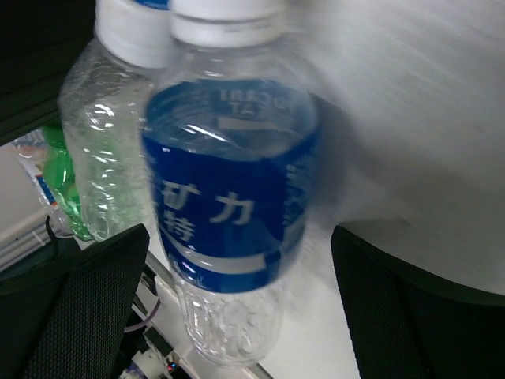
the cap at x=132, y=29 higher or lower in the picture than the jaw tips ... higher
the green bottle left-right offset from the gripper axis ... left by 0.166 metres
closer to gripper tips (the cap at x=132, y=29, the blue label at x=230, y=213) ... the blue label
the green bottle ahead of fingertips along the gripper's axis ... 0.101 metres
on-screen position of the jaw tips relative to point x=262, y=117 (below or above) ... below
